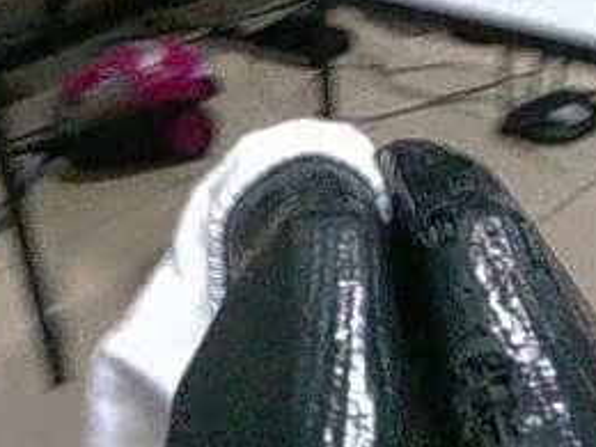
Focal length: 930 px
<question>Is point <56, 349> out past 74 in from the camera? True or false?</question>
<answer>false</answer>
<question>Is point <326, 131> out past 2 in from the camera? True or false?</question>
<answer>true</answer>
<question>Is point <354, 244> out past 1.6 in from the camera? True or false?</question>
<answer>true</answer>
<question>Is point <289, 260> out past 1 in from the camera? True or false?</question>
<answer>true</answer>
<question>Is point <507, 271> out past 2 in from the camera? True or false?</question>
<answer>true</answer>
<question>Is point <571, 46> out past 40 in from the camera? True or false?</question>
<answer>false</answer>
